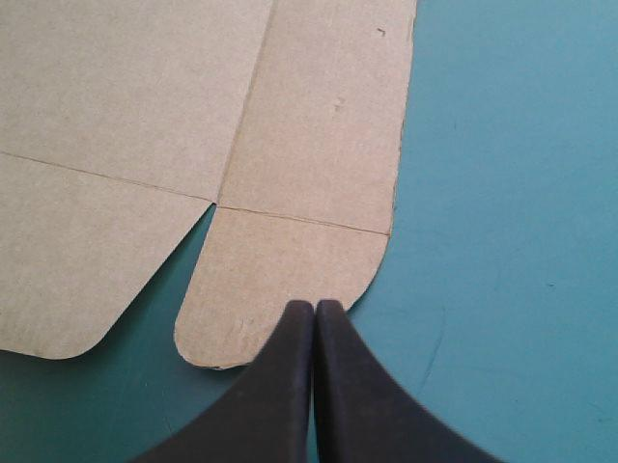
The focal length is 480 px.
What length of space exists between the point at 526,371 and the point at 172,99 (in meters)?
0.24

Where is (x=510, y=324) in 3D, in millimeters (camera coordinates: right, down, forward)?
(99, 57, 235)

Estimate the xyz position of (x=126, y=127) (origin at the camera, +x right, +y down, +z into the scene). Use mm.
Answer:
(-102, -46, 272)

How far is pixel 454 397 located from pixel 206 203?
15.4cm

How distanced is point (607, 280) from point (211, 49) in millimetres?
255

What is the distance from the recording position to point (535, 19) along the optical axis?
0.32 metres

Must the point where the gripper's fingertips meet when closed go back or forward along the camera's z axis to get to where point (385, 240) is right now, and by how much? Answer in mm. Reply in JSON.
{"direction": "forward", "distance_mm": 125}

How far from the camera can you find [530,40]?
1.031 ft

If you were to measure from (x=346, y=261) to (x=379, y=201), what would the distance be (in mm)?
39

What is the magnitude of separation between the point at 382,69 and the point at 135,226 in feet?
0.56

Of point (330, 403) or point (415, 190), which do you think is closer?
point (330, 403)

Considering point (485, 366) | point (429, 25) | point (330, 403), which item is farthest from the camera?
point (429, 25)

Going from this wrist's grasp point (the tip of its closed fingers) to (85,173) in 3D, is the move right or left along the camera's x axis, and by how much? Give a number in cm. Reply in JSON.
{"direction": "left", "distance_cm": 12.1}

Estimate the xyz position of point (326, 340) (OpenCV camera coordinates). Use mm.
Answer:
(4, 27, 96)

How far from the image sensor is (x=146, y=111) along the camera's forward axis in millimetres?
276

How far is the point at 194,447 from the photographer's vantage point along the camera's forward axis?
0.201 ft

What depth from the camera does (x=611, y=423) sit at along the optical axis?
21.4 cm

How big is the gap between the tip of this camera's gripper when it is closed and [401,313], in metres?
0.12

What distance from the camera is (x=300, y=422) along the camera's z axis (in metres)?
0.07

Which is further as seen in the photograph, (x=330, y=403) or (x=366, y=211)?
(x=366, y=211)

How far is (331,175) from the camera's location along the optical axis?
26.0 centimetres

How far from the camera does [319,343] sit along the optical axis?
9.8cm

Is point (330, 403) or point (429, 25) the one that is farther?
point (429, 25)

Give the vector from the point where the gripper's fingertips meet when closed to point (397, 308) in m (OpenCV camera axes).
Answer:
(0.043, 0.017, 0.116)

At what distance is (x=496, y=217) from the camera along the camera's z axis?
0.841 ft

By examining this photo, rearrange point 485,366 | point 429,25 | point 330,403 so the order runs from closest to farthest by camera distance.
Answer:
point 330,403
point 485,366
point 429,25

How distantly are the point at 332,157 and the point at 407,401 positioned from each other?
198mm
